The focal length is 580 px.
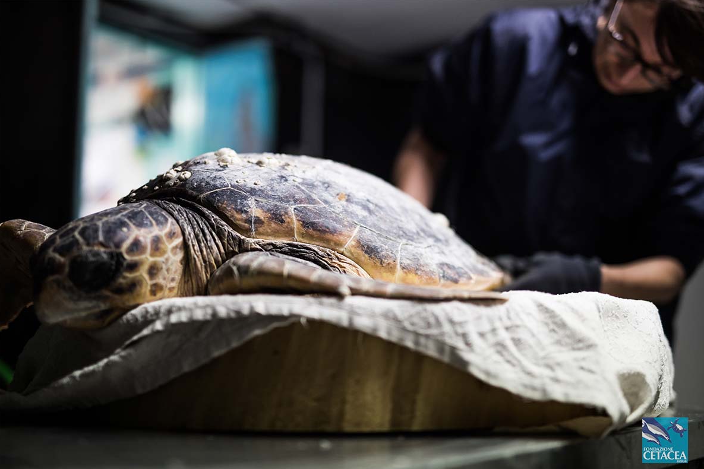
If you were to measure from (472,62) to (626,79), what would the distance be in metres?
0.46

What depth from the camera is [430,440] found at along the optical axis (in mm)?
576

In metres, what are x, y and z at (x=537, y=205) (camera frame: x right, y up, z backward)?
(0.52, 0.08, -1.60)

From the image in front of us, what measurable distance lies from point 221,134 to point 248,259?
169 cm

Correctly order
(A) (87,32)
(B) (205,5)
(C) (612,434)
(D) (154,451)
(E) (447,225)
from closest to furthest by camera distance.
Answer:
(D) (154,451)
(C) (612,434)
(E) (447,225)
(A) (87,32)
(B) (205,5)

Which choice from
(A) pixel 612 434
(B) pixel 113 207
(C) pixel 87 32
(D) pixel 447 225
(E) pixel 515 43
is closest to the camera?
(A) pixel 612 434

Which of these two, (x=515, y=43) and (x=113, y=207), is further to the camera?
(x=515, y=43)

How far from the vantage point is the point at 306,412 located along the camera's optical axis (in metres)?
0.60

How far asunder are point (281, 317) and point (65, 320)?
272mm

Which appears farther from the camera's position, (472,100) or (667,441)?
(472,100)

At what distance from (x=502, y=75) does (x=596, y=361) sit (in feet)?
4.15

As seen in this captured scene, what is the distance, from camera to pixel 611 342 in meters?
0.62

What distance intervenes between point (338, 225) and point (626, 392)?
395 millimetres

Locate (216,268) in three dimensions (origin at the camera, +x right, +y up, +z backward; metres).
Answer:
(-0.17, -0.04, -0.75)

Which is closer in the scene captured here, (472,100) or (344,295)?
(344,295)

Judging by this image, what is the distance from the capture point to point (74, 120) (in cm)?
138

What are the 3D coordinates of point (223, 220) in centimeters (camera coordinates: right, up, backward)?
(-17, 2, -76)

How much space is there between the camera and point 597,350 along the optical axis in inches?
23.2

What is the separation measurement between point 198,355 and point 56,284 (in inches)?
7.4

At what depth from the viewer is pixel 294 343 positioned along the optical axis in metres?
0.58

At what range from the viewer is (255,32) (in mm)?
2287

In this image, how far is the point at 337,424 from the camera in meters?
0.60

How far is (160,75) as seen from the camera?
2103 mm
